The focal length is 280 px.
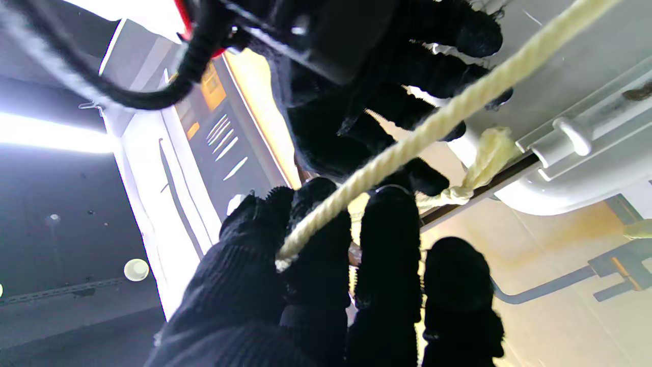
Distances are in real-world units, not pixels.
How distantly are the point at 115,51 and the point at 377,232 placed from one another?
1.16 m

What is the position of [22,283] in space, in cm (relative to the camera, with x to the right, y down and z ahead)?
(-158.2, 46.0, 146.7)

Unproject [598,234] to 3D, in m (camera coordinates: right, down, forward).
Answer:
(0.315, 0.041, 0.305)

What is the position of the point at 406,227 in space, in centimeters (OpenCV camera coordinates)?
(3.3, 1.1, 10.2)

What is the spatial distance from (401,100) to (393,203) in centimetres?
8.9

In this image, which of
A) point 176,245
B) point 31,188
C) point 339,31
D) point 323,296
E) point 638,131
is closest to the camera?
point 339,31

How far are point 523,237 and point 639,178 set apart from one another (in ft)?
0.70

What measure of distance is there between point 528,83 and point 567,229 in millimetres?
242

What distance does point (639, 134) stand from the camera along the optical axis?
0.479 ft

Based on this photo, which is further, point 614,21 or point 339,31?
point 614,21

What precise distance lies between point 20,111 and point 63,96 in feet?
1.31

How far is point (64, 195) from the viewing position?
6.156 feet

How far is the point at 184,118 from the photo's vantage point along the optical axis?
2.212 ft

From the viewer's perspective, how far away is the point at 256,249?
0.276ft

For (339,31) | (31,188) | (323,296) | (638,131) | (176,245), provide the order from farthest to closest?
(31,188)
(176,245)
(638,131)
(323,296)
(339,31)

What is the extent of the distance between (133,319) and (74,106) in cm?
190.3

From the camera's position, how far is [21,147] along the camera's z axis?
1867mm

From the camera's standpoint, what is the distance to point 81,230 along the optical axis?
1.82m

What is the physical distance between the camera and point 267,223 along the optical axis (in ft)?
0.32

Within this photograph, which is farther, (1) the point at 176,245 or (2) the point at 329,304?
(1) the point at 176,245

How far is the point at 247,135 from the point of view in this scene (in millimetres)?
565

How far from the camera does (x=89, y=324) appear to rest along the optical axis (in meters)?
1.55

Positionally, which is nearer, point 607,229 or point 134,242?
point 607,229
